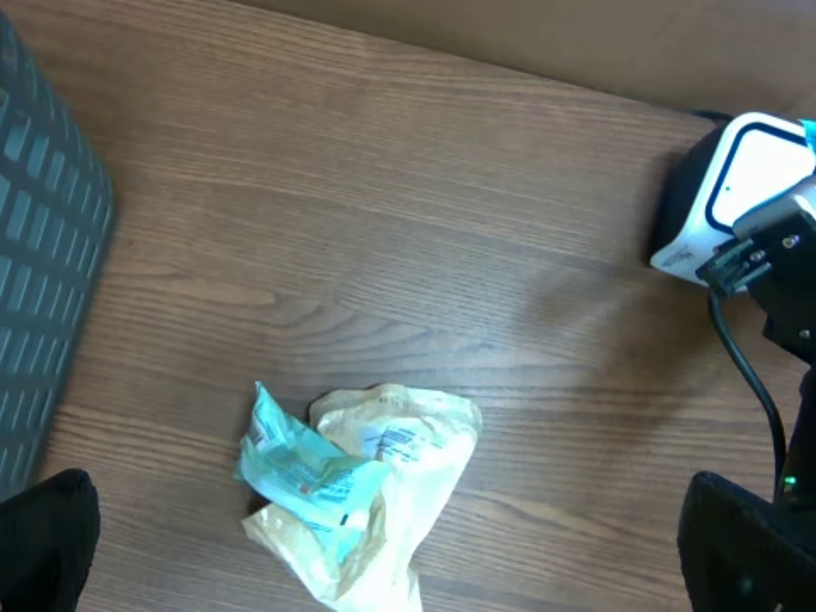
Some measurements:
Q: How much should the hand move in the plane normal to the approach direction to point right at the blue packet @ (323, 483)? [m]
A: left 0.039, down 0.197
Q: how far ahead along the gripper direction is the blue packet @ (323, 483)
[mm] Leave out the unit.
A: 210
